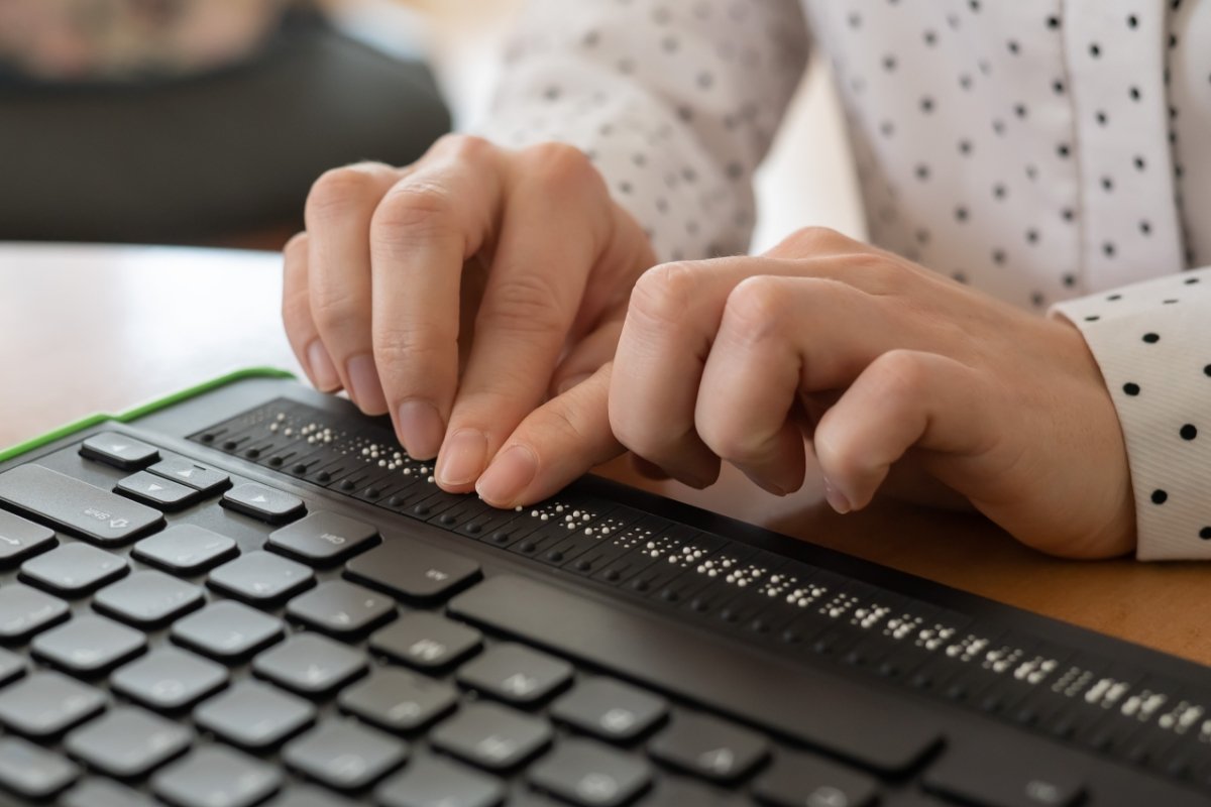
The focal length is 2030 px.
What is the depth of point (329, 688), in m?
0.343
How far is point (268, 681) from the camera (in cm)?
34.6
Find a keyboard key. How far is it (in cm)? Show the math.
Location: (714, 673)
Edges: (464, 593), (932, 745)
Size in pixels = sqrt((932 - 464)^2 + (745 - 593)^2) = 492 px
Real size: about 8.5 cm
Depth = focal length * real size / size in pixels = 2030 * 8.5 / 492 = 35.1 cm
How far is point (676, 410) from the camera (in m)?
0.408
